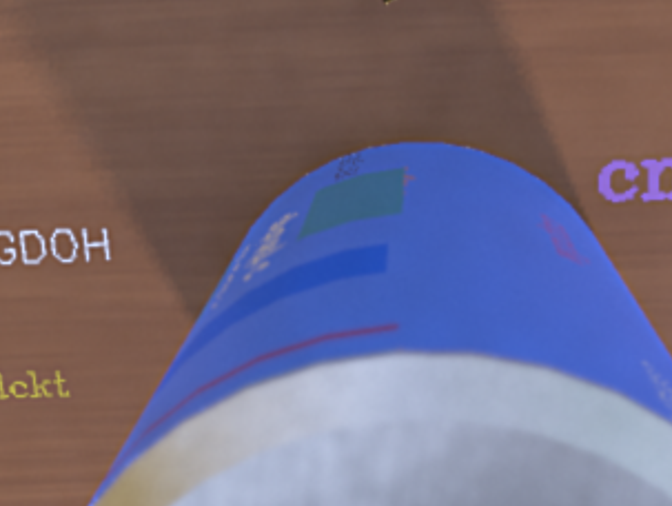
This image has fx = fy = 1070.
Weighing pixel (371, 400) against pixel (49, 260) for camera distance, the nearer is pixel (371, 400).
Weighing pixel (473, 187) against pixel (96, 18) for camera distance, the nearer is pixel (473, 187).
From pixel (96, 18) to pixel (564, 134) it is 3 in.
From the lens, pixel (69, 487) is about 8 in away.
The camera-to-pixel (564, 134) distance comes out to 7 in.
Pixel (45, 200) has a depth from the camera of 8 in.
